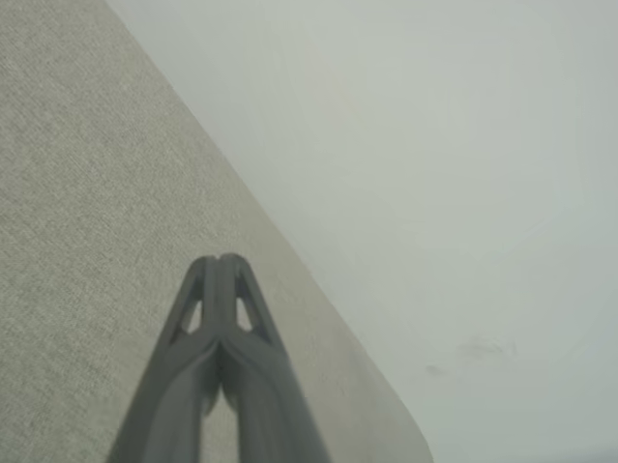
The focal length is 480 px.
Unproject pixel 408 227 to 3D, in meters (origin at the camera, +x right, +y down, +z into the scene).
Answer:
(0.148, -0.006, 0.752)

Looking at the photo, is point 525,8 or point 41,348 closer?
point 41,348

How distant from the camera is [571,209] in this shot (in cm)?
74.0

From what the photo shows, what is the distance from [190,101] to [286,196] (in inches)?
7.83

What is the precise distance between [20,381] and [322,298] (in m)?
0.38

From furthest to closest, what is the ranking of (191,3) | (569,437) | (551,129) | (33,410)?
(569,437)
(551,129)
(191,3)
(33,410)

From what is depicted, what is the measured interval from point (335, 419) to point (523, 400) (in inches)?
29.36

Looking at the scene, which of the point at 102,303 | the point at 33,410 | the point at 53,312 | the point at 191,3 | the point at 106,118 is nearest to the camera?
the point at 33,410

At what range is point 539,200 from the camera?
728 millimetres

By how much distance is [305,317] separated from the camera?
44.8 centimetres

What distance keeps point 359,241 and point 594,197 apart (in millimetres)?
333

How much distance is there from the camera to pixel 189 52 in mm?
585

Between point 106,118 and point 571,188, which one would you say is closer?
point 106,118

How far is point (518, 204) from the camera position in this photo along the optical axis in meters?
0.73

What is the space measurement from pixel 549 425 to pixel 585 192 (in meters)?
0.58

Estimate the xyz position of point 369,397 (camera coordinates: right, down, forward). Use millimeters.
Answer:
(64, 178, 520)

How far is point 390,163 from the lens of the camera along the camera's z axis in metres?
0.69

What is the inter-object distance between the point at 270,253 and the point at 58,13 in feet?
0.84

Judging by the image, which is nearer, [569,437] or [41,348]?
[41,348]

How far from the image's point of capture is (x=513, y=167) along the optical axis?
696 millimetres

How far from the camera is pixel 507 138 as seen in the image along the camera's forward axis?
66.9 centimetres

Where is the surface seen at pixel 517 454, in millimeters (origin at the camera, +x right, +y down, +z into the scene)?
(468, 506, 1129)

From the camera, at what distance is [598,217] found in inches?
29.53
